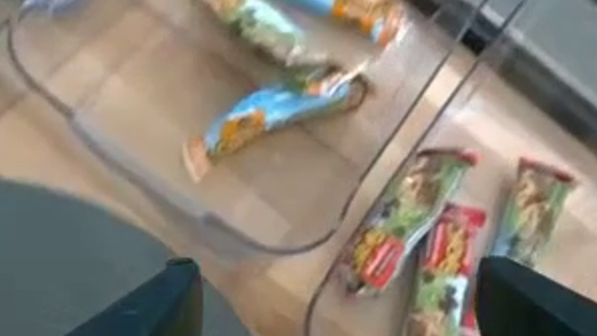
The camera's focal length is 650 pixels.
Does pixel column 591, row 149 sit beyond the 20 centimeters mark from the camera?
yes

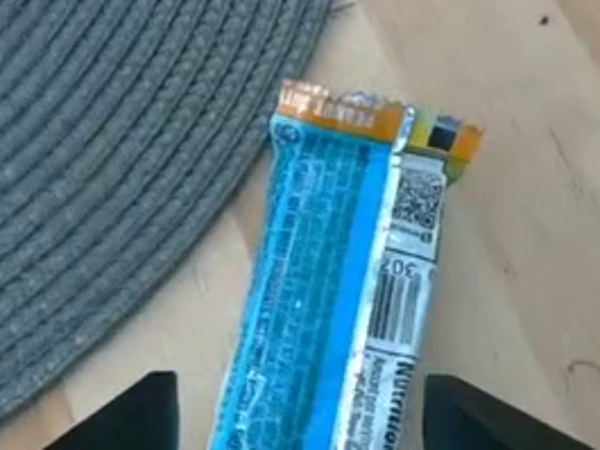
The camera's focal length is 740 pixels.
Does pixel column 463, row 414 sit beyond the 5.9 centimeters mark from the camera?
yes

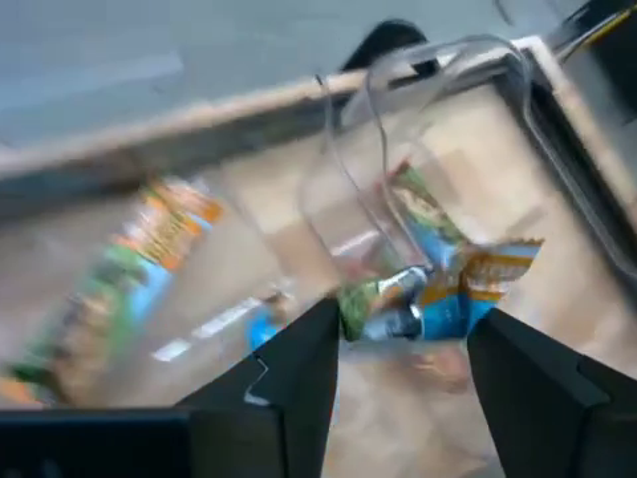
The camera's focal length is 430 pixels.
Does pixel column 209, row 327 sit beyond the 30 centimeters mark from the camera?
no

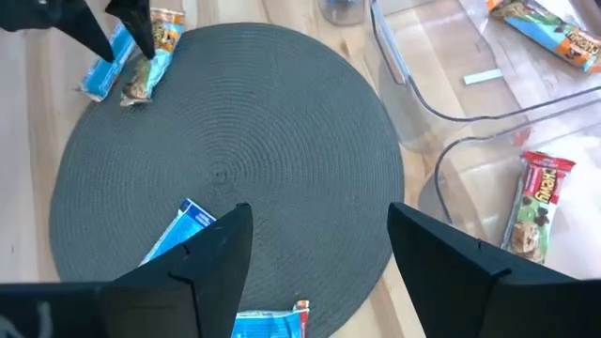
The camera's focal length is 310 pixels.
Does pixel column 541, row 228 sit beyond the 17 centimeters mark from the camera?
yes

